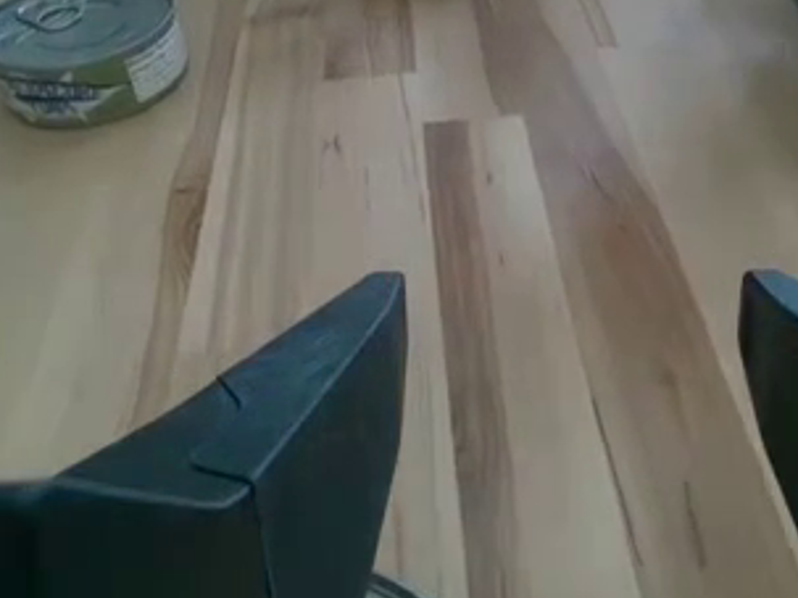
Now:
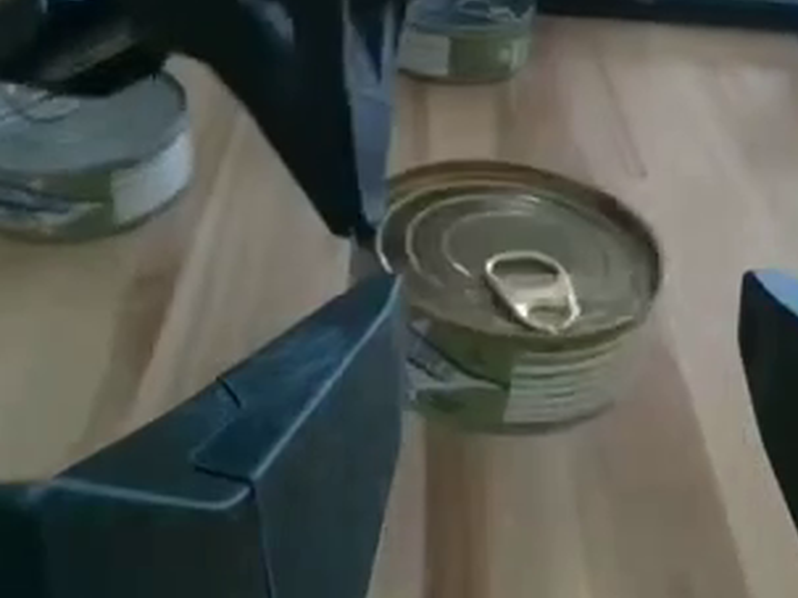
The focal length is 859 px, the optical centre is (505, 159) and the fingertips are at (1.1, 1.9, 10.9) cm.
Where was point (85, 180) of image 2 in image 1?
[105, 69]
